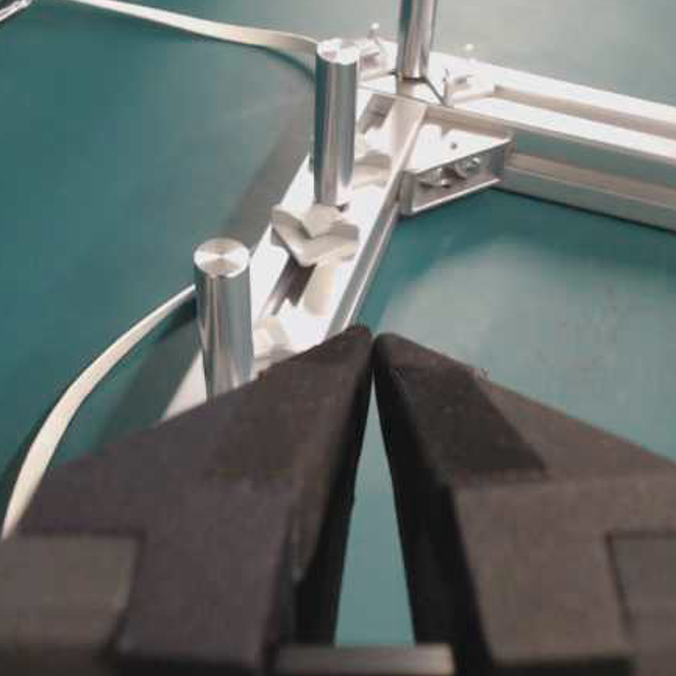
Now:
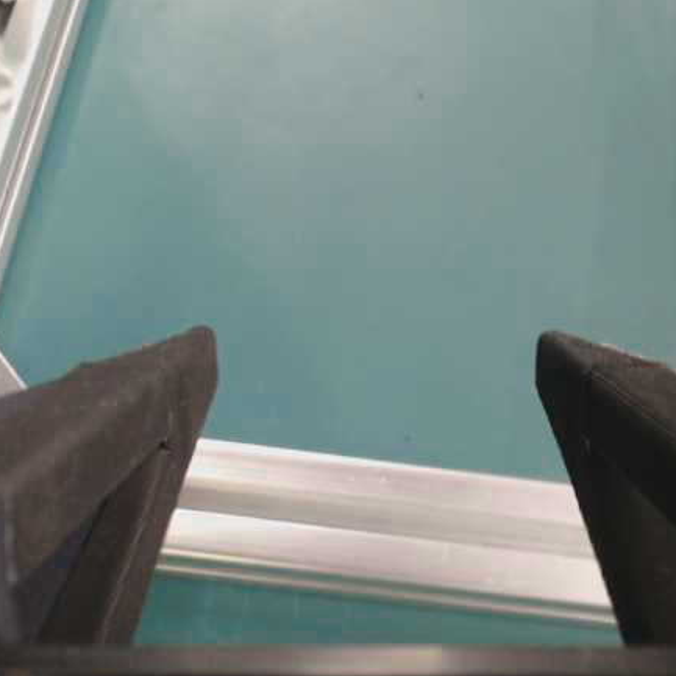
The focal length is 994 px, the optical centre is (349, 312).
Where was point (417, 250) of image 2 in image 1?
out of view
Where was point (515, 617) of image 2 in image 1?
out of view
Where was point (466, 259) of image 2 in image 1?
out of view
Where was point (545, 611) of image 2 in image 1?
out of view
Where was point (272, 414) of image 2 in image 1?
out of view
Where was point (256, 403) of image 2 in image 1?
out of view
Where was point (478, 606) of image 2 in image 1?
out of view
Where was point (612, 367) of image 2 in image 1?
on the gripper
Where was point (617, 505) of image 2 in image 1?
on the gripper
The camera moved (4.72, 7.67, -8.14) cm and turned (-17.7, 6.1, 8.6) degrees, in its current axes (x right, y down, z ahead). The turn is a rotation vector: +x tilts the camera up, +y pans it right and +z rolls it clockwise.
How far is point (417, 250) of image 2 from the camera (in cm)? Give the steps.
In image 1: out of view, so can't triangulate
Depth ~ 31.4 cm
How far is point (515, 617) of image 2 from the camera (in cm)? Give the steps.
In image 1: out of view, so can't triangulate
Depth ~ 25.9 cm
